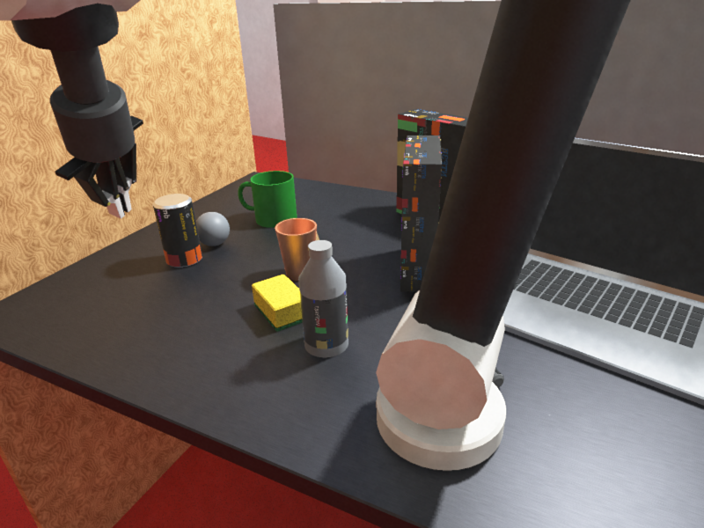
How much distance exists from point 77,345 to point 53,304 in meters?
0.143

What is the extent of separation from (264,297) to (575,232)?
1.748ft

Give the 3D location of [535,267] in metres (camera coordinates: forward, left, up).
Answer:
(0.873, -0.314, -0.005)

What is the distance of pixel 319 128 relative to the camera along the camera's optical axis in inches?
58.17

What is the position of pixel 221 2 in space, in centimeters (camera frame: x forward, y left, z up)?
(117.2, 30.0, 60.2)

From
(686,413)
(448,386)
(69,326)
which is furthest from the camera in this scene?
(69,326)

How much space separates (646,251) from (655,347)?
0.195 meters

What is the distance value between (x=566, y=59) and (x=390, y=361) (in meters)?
0.300

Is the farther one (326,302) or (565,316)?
(565,316)

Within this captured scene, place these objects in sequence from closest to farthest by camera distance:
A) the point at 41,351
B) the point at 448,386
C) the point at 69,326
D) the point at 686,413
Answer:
the point at 448,386 → the point at 686,413 → the point at 41,351 → the point at 69,326

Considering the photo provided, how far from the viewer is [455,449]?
51.5 centimetres

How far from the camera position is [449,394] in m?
0.490

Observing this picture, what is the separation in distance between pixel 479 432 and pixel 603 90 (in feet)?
2.984

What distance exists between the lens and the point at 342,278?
66.2 centimetres

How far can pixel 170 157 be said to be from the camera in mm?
1125

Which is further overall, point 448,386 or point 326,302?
point 326,302

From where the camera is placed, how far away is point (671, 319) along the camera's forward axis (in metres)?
0.730

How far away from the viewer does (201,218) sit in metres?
0.973

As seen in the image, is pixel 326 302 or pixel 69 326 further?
pixel 69 326

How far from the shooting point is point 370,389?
64.1 centimetres

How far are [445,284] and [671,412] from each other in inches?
13.88

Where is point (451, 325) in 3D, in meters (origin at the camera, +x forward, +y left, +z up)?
(0.474, -0.092, -0.057)

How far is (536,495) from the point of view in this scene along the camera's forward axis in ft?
1.654
